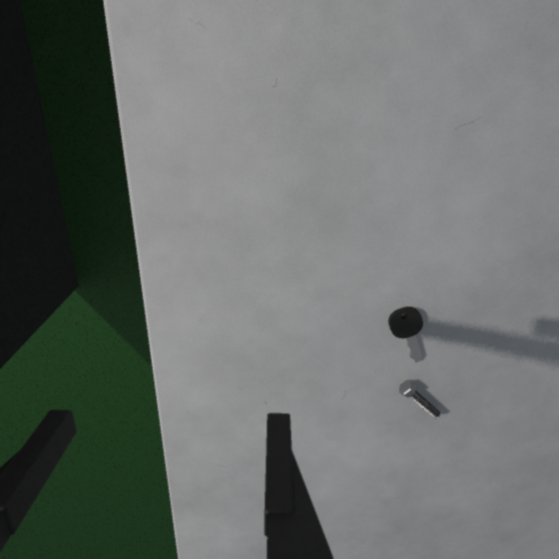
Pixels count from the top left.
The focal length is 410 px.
I need to move sideways to line up with the key @ 407,328, and the move is eleven centimetres to the right.
The sideways correction needed to align the end effector with the bolt @ 418,398 is twelve centimetres to the right.
The forward distance from the fingertips along the gripper's axis to the bolt @ 418,398 is eleven centimetres.
